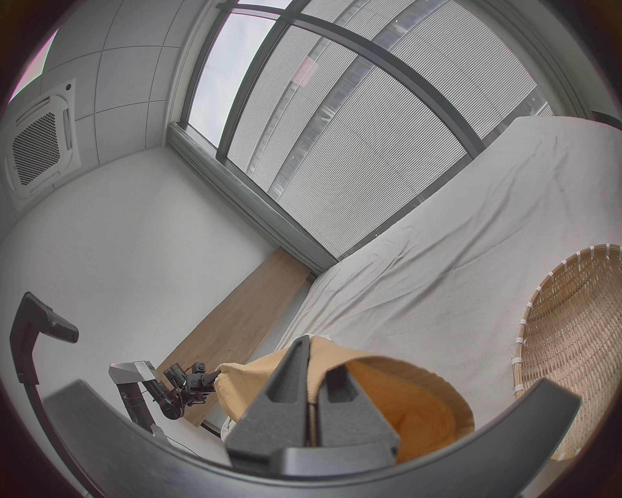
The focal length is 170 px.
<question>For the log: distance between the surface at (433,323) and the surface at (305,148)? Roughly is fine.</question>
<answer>134 cm</answer>
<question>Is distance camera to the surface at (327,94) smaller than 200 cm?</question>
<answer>yes</answer>
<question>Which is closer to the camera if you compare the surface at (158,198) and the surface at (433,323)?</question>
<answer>the surface at (433,323)</answer>
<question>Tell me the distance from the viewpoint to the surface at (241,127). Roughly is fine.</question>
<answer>130 cm</answer>
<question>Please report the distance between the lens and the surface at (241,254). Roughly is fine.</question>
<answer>143 cm</answer>
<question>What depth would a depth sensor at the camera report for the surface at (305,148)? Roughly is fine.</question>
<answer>119 cm</answer>
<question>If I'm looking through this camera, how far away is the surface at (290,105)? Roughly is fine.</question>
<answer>104 cm</answer>
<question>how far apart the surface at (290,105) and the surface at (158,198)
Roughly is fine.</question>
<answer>141 cm</answer>
